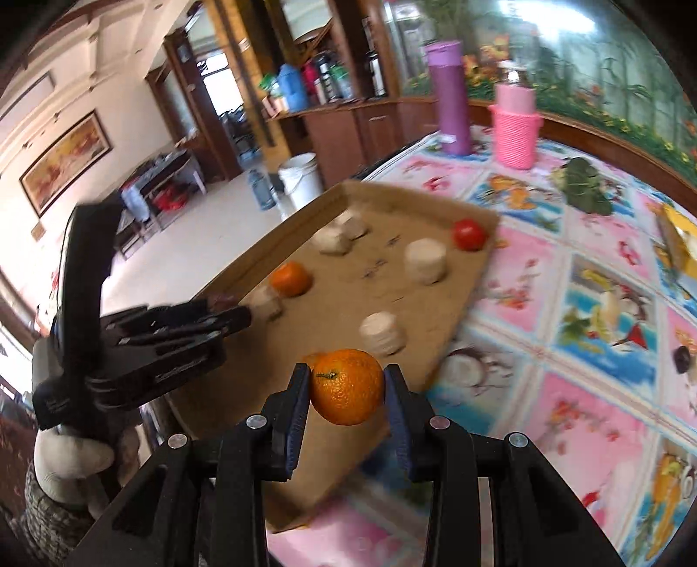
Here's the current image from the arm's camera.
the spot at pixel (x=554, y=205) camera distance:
0.263 m
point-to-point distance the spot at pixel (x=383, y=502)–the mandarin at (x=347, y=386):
0.091 m
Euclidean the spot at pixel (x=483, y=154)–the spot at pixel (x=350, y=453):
0.515 m
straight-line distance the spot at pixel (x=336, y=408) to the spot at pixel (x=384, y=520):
0.091 m
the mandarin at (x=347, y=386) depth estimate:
0.105 m
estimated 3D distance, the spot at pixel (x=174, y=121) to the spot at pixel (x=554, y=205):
5.243 m
